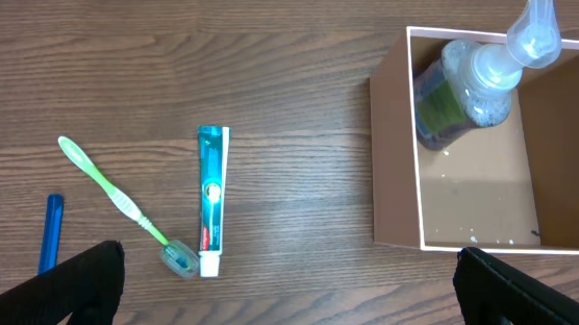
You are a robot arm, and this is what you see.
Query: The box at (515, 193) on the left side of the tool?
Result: no
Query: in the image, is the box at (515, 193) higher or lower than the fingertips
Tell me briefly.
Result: The box at (515, 193) is higher in the image.
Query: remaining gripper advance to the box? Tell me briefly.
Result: Around 23.7 centimetres forward.
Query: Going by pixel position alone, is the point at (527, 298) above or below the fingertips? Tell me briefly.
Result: In the picture, the point at (527, 298) is below the fingertips.
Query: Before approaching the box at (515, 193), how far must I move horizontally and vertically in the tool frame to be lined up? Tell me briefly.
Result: Go 24.8 centimetres right and 14.5 centimetres down.
